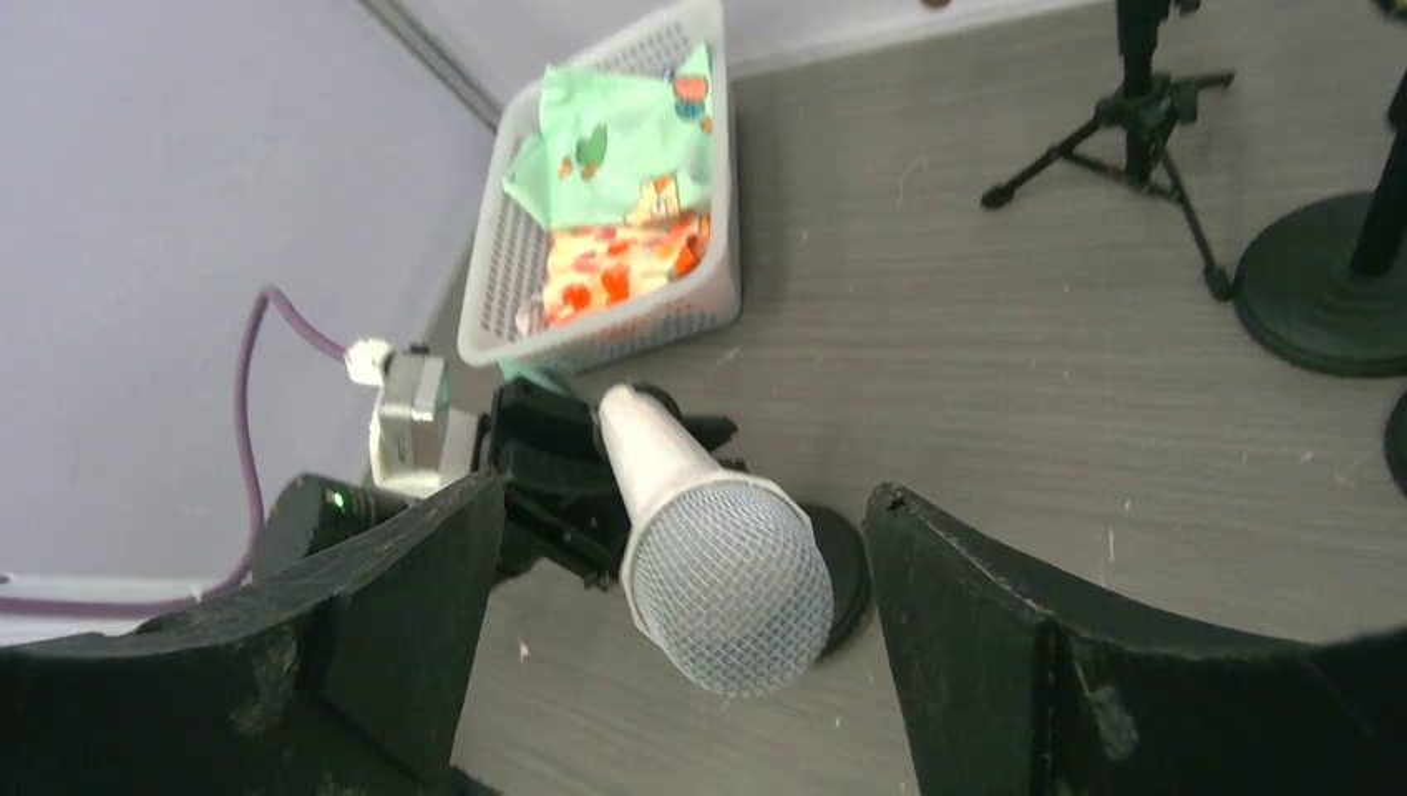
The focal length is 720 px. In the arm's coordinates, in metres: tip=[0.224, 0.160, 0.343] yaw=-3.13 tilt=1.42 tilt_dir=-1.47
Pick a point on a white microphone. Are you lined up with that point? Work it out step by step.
White microphone: pixel (725, 579)
Spot straight below the gripper: (705, 509)
Error right in the image ~ 0.004 m
Error up in the image ~ -0.015 m
Image right, in the arm's axes = (cos(yaw), sin(yaw)) = (cos(-3.13), sin(-3.13)) = (-1.000, -0.012)
Image up, in the arm's axes = (-sin(yaw), cos(yaw)) = (0.012, -1.000)
Move = error right * image right + error up * image up = 0.004 * (-1.000, -0.012) + (-0.015) * (0.012, -1.000) = (-0.004, 0.015) m
Goal = tip + move = (0.224, 0.160) + (-0.004, 0.015) = (0.220, 0.175) m
Length of the move = sqrt((-0.004)**2 + 0.015**2) = 0.016 m
Lined up (within 0.02 m)? 0.016 < 0.02, so yes
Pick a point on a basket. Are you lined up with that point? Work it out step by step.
Basket: pixel (696, 305)
Spot straight below the gripper: (705, 509)
Error right in the image ~ -0.148 m
Error up in the image ~ 0.289 m
Image right, in the arm's axes = (cos(yaw), sin(yaw)) = (cos(-3.13), sin(-3.13)) = (-1.000, -0.012)
Image up, in the arm's axes = (-sin(yaw), cos(yaw)) = (0.012, -1.000)
Move = error right * image right + error up * image up = -0.148 * (-1.000, -0.012) + 0.289 * (0.012, -1.000) = (0.151, -0.287) m
Goal = tip + move = (0.224, 0.160) + (0.151, -0.287) = (0.375, -0.127) m
Length of the move = sqrt(0.151**2 + (-0.287)**2) = 0.324 m
Lined up (within 0.02 m)? 0.324 >= 0.02, so no
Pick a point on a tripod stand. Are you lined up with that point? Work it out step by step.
Tripod stand: pixel (1150, 106)
Spot straight below the gripper: (705, 509)
Error right in the image ~ 0.165 m
Error up in the image ~ 0.288 m
Image right, in the arm's axes = (cos(yaw), sin(yaw)) = (cos(-3.13), sin(-3.13)) = (-1.000, -0.012)
Image up, in the arm's axes = (-sin(yaw), cos(yaw)) = (0.012, -1.000)
Move = error right * image right + error up * image up = 0.165 * (-1.000, -0.012) + 0.288 * (0.012, -1.000) = (-0.162, -0.290) m
Goal = tip + move = (0.224, 0.160) + (-0.162, -0.290) = (0.062, -0.130) m
Length of the move = sqrt((-0.162)**2 + (-0.290)**2) = 0.332 m
Lined up (within 0.02 m)? 0.332 >= 0.02, so no
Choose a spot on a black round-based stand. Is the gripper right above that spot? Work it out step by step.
Black round-based stand: pixel (837, 538)
Spot straight below the gripper: (705, 509)
Error right in the image ~ -0.075 m, after correcting for the viewing angle (in raw pixels, the point is right of the landing spot)
Error up in the image ~ 0.104 m, after correcting for the viewing angle (in raw pixels, the point is below the landing spot)
Image right, in the arm's axes = (cos(yaw), sin(yaw)) = (cos(-3.13), sin(-3.13)) = (-1.000, -0.012)
Image up, in the arm's axes = (-sin(yaw), cos(yaw)) = (0.012, -1.000)
Move = error right * image right + error up * image up = -0.075 * (-1.000, -0.012) + 0.104 * (0.012, -1.000) = (0.076, -0.103) m
Goal = tip + move = (0.224, 0.160) + (0.076, -0.103) = (0.300, 0.057) m
Length of the move = sqrt(0.076**2 + (-0.103)**2) = 0.128 m
Lined up (within 0.02 m)? 0.128 >= 0.02, so no
